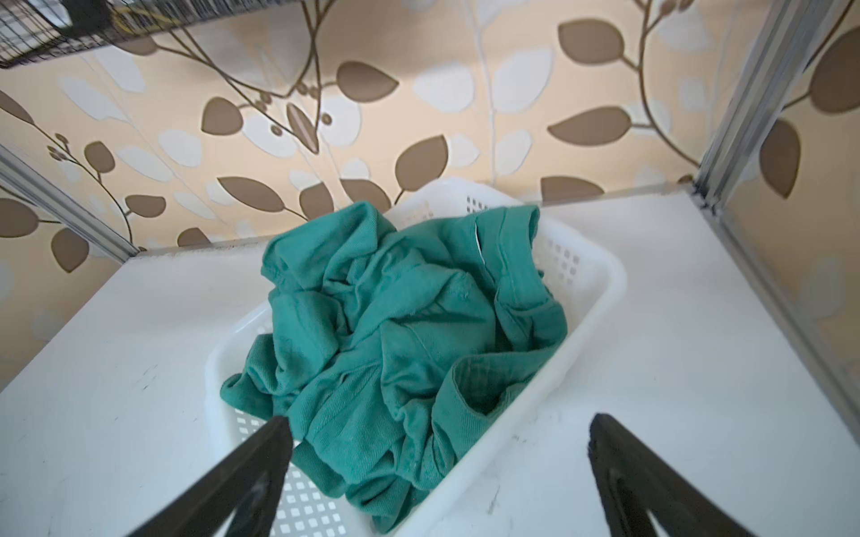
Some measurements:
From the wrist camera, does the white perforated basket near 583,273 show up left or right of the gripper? right
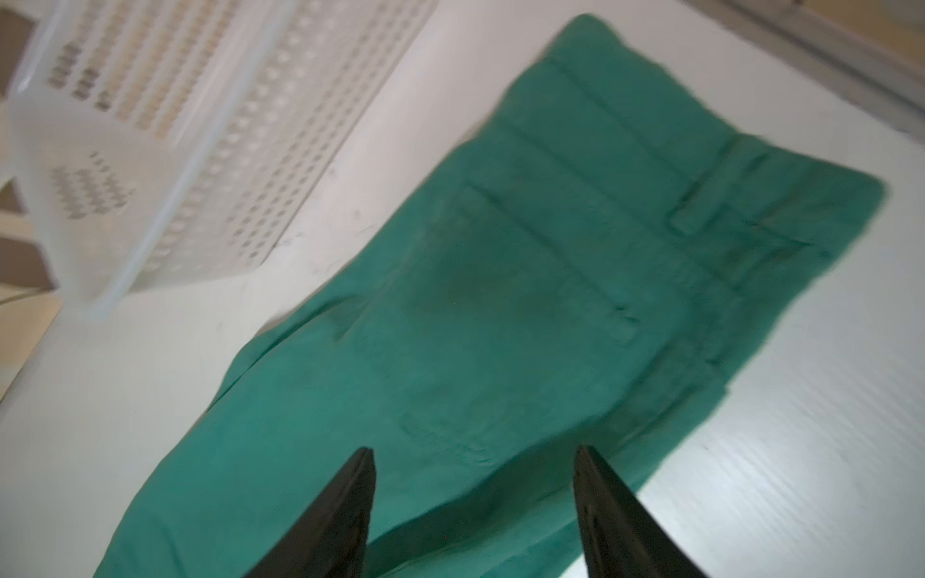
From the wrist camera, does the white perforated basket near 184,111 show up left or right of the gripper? left
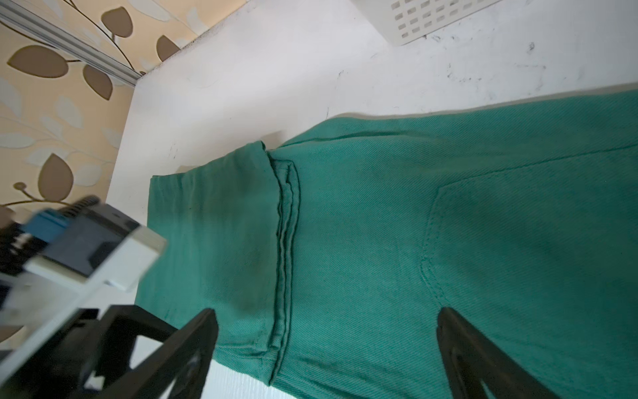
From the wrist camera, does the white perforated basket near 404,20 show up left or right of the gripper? right
